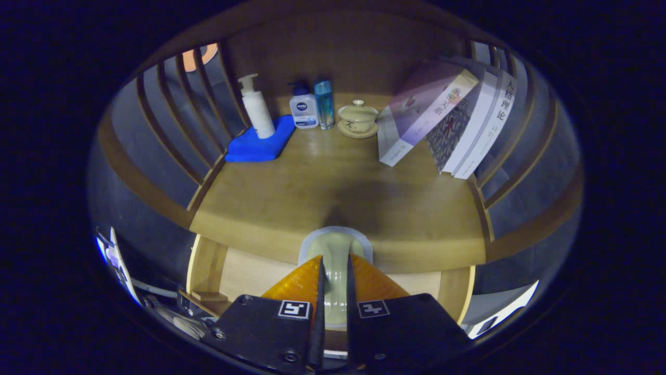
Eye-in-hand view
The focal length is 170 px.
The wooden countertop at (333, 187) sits 27 cm from the camera.
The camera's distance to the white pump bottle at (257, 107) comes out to 28 cm.
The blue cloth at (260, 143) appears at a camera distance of 32 cm.
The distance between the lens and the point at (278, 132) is 35 cm.
